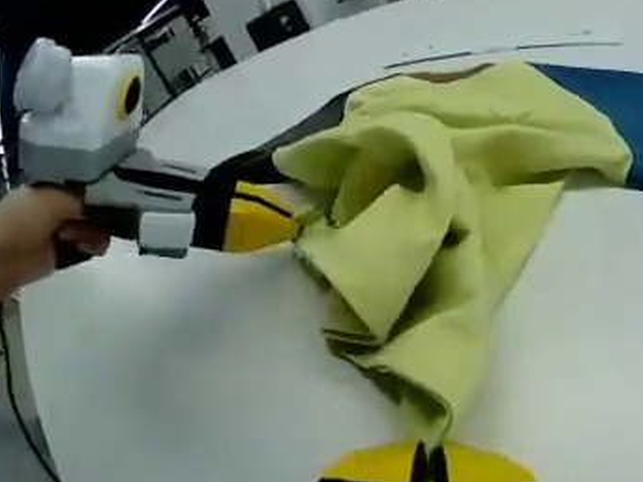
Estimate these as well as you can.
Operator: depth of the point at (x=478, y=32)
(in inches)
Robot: 17.6 inches
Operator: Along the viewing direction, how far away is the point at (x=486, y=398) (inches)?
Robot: 5.0 inches
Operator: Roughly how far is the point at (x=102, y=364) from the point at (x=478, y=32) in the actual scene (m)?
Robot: 0.572 metres
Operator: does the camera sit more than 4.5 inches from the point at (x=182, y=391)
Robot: yes
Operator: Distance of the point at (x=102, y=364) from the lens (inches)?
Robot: 11.9 inches
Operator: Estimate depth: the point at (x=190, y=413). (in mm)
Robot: 204 millimetres
